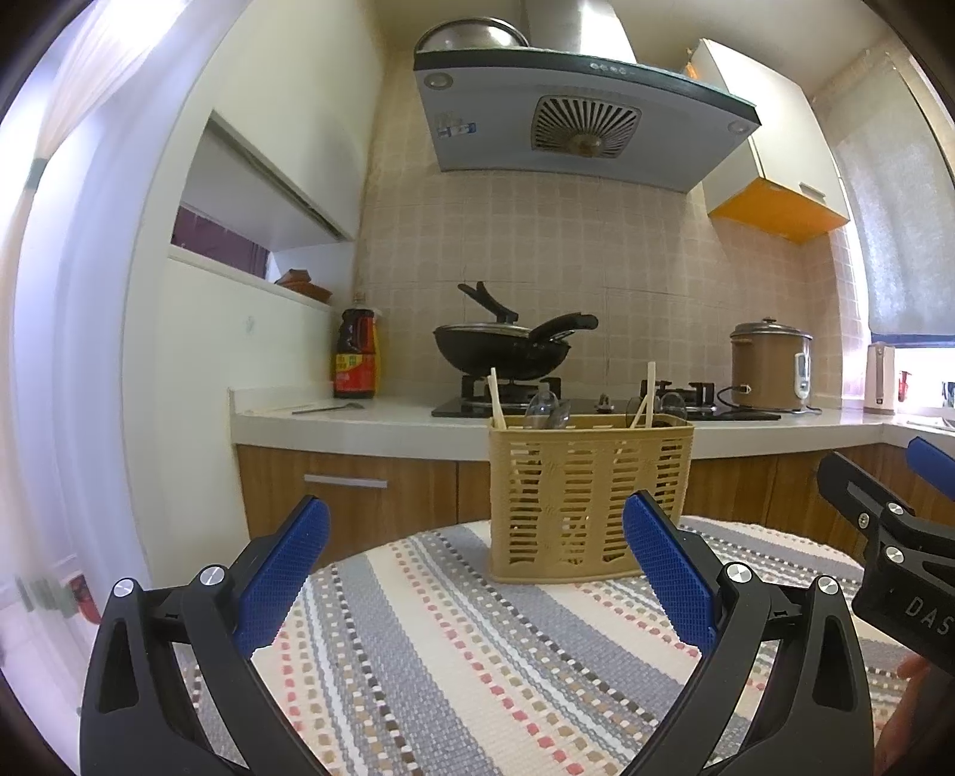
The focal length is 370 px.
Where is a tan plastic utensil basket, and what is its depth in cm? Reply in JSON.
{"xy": [561, 486], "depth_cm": 28.8}
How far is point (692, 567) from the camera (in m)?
0.069
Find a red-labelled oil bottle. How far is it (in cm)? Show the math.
Position in the image: (356, 351)
Edge pixels: (335, 351), (378, 353)
Size in pixels = √((378 − 335)² + (353 − 351)²) = 43 px
Physical size ≈ 11.5 cm
Distance = focal length × physical size ÷ size in pixels = 370 × 11.5 ÷ 43 = 99.0 cm
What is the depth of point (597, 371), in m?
1.088
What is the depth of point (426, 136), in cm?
105.9
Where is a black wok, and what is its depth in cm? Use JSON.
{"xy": [522, 354], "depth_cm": 70.5}
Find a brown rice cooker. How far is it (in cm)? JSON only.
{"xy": [770, 354], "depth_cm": 75.2}
